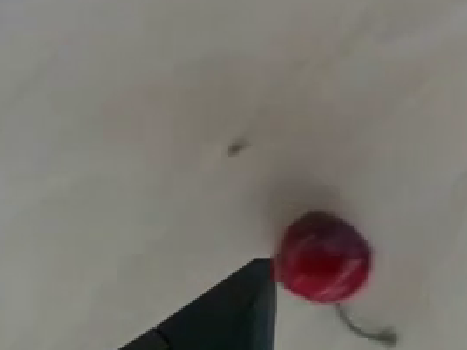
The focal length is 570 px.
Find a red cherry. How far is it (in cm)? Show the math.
Pixel: (324, 256)
Edges: (280, 241), (367, 277)
Apparent size = √((367 - 280)² + (277 - 241)²) = 94 px
Actual size ≈ 2.4 cm
Depth = focal length × actual size / apparent size = 570 × 2.4 / 94 = 14.6 cm
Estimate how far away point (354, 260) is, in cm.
14.2
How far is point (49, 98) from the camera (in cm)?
13.6
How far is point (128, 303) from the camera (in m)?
0.156
